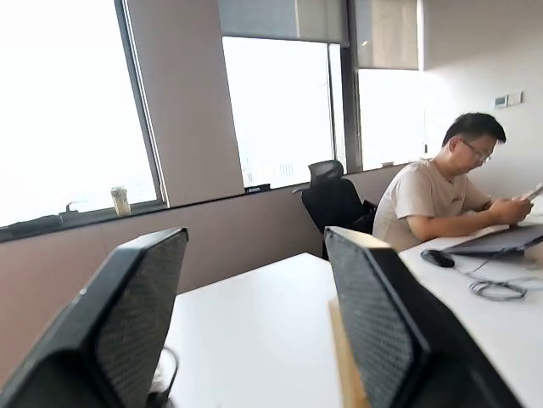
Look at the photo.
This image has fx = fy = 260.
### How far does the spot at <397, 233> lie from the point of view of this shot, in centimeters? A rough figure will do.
112

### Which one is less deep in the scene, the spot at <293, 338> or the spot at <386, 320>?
spot at <386, 320>

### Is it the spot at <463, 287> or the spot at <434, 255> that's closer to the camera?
spot at <463, 287>

